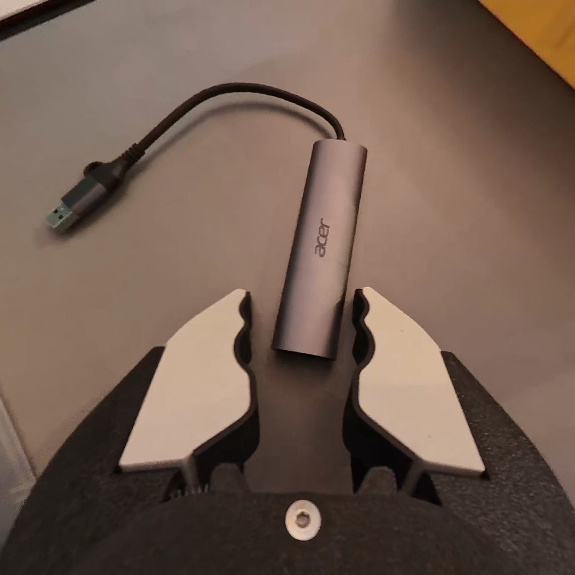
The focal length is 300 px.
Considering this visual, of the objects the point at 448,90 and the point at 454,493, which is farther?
the point at 448,90

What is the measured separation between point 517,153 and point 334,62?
12.1cm

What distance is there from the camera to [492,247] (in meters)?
0.151

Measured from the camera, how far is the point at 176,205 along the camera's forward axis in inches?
6.57

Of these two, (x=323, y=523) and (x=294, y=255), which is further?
(x=294, y=255)

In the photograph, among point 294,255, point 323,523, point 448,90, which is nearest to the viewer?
point 323,523

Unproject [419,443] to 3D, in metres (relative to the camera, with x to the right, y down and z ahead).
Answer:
(0.030, 0.035, 0.061)

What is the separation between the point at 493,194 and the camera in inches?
6.29

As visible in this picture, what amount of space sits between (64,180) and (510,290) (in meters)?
0.241

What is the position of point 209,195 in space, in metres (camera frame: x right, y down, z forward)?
(-0.041, -0.048, 0.168)

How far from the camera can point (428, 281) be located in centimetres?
14.7

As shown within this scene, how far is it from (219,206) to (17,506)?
152mm

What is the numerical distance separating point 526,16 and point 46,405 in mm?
331

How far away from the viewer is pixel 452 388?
74mm

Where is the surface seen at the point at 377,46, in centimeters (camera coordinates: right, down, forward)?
(5.8, -14.8, 19.5)

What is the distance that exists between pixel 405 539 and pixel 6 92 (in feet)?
0.917

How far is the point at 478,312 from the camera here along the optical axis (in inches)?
5.52

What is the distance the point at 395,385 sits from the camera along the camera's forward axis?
76 millimetres

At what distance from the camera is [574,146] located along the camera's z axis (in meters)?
0.166

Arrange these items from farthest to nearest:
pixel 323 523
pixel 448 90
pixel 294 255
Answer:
pixel 448 90, pixel 294 255, pixel 323 523

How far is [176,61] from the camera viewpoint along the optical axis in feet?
0.647

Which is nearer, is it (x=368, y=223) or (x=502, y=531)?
(x=502, y=531)

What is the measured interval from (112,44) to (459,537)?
279 mm
